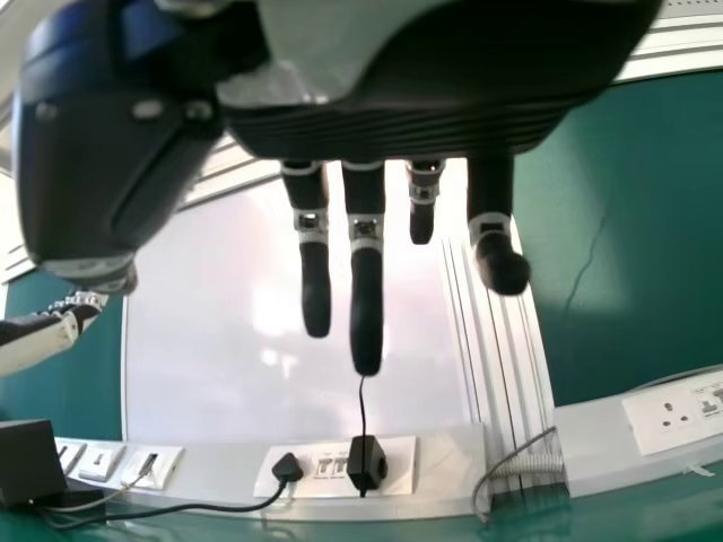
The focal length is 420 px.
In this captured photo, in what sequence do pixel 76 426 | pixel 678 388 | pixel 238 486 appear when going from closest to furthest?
pixel 678 388 < pixel 238 486 < pixel 76 426

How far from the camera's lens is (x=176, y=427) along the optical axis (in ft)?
2.247

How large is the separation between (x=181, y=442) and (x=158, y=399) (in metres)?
0.096

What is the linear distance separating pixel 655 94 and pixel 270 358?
767 millimetres

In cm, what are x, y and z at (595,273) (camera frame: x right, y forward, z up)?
(29.5, 55.6, -0.4)

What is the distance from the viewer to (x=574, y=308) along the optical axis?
555 mm

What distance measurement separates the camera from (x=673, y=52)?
1.931 ft

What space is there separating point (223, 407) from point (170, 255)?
1.040 ft

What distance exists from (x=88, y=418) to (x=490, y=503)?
0.818 metres

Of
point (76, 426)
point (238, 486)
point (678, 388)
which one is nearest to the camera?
point (678, 388)

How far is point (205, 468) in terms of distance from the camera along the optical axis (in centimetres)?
59.1

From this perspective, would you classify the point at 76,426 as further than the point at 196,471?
Yes

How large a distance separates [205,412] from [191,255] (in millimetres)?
291

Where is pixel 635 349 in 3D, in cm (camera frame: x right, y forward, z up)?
(33.8, 51.5, -10.7)

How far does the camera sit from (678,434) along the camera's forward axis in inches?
15.65

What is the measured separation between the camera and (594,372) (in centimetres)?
52.7

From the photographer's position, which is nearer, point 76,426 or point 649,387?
point 649,387

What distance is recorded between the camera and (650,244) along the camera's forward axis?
53.9 cm

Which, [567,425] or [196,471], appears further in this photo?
[196,471]

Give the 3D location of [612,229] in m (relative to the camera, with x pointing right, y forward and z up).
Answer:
(0.327, 0.561, 0.059)

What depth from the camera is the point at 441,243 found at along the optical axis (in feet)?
2.081

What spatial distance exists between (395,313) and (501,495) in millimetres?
293

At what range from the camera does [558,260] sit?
577mm
